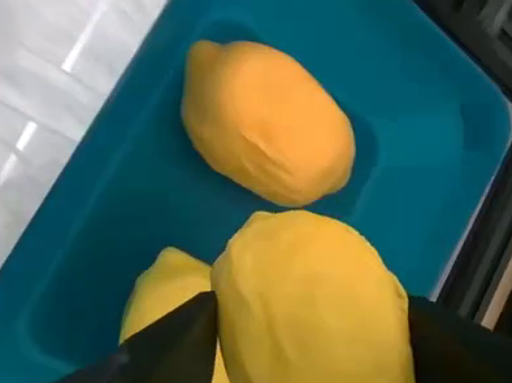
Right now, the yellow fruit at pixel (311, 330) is 2.1cm from the gripper tips.
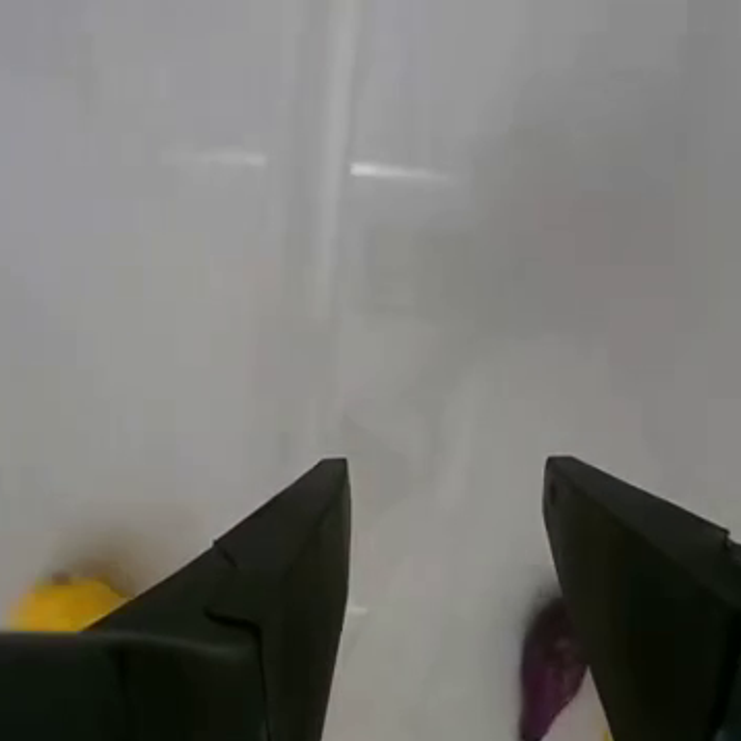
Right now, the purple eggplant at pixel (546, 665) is 13.5cm from the gripper tips.
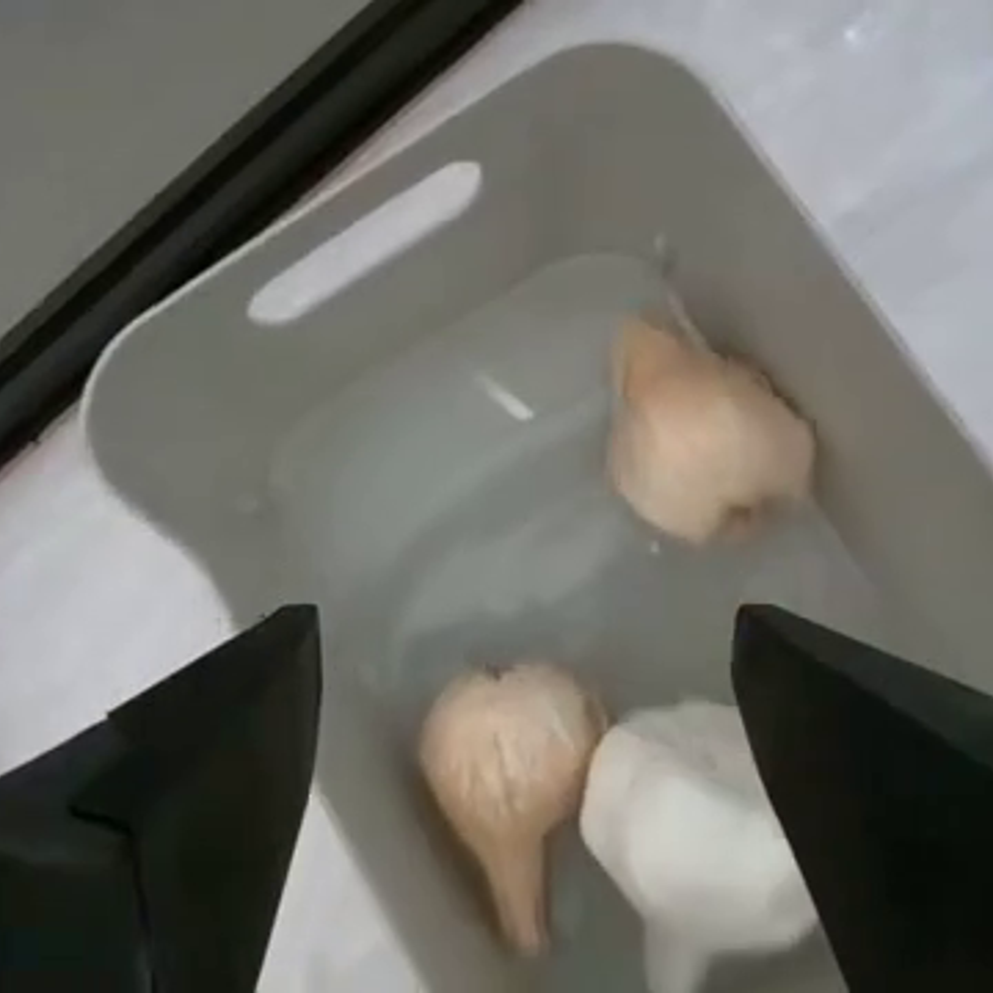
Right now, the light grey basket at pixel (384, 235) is 13.6cm from the gripper tips.
